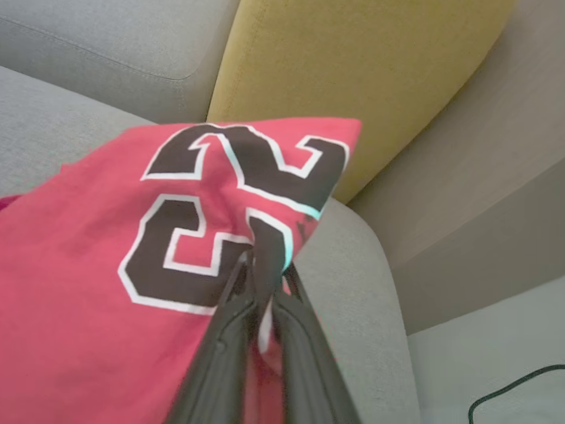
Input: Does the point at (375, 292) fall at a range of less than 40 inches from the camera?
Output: Yes.
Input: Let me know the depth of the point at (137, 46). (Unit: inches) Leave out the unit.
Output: 19.2
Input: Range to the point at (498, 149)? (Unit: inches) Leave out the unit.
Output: 14.4
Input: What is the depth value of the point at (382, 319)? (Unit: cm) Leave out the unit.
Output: 35.3
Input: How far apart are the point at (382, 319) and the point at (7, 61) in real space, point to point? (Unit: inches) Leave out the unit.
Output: 24.8
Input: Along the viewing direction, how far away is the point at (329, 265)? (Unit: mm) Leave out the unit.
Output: 364
